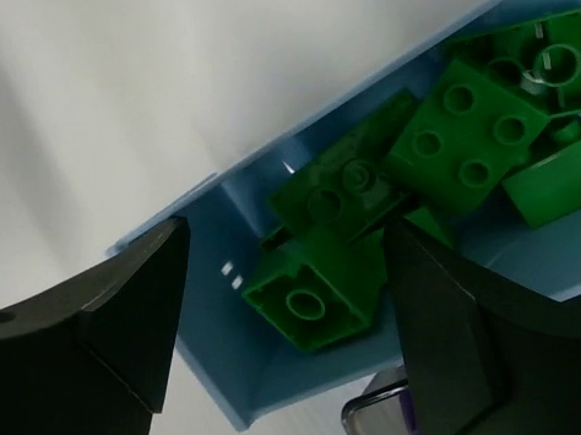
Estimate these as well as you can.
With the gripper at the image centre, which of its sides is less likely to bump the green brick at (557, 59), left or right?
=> Left.
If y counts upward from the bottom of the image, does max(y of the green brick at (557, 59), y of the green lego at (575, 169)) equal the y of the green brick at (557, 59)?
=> Yes.
